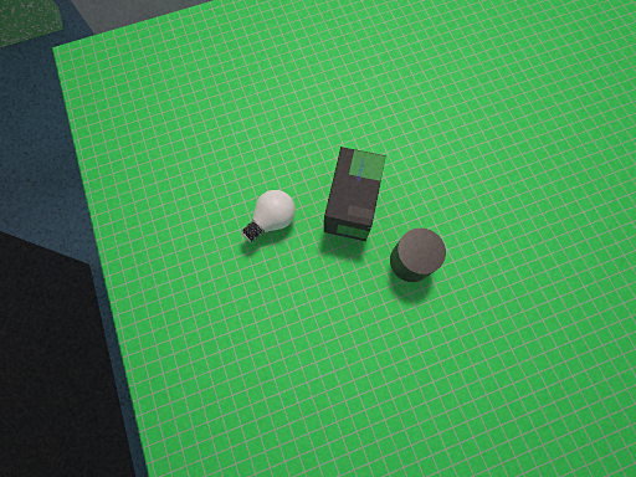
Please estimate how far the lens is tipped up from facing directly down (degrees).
16 degrees
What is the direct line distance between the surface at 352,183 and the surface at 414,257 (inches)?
3.4 inches
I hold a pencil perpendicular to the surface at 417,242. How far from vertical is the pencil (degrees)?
0 degrees
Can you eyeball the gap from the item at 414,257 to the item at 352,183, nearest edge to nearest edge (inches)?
1.1 inches
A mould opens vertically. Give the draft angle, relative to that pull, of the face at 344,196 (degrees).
90 degrees
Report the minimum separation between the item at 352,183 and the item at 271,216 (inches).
1.2 inches
